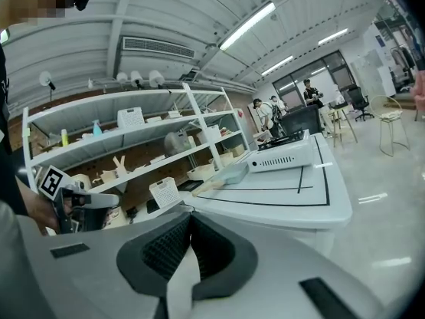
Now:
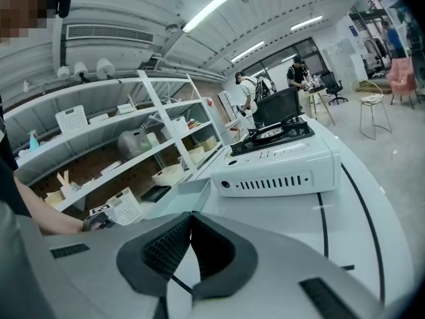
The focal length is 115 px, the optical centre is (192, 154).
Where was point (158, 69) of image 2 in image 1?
[196, 81]
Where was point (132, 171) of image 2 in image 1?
[168, 167]
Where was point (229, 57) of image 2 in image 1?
[260, 70]
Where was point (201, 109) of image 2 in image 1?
[232, 119]
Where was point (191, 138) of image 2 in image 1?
[221, 145]
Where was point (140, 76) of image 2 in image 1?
[184, 88]
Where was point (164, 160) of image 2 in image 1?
[196, 161]
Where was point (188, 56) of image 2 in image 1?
[222, 69]
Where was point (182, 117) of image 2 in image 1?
[216, 125]
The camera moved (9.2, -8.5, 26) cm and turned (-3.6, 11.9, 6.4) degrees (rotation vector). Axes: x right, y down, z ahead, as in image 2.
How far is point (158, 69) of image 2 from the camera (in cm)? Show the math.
Match in image 1: (196, 81)
Lens distortion: too large to triangulate
Depth by eye ≈ 206.9 cm
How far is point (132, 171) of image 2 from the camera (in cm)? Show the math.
Match in image 1: (168, 167)
Lens distortion: too large to triangulate
Depth by eye ≈ 151.6 cm
